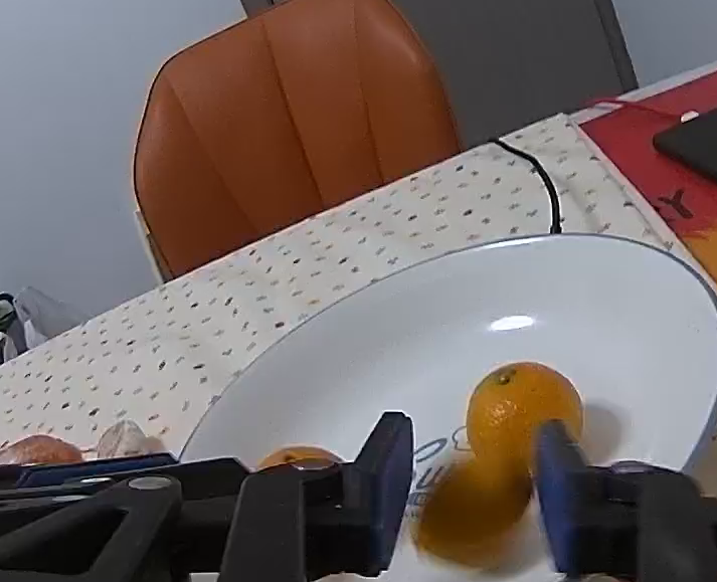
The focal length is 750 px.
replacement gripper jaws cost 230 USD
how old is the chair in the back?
Can't tell the chair's age from a photo.
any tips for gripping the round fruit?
Close the jaws slowly around its middle and squeeze lightly so the skin doesn't get bruised.
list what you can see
oranges, white dish, gripper jaws, patterned tablecloth, chair, black cable
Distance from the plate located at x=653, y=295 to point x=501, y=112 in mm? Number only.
1776
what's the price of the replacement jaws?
230 USD
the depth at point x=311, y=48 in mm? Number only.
1029
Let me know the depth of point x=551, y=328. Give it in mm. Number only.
297
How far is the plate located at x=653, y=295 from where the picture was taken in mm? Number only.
256
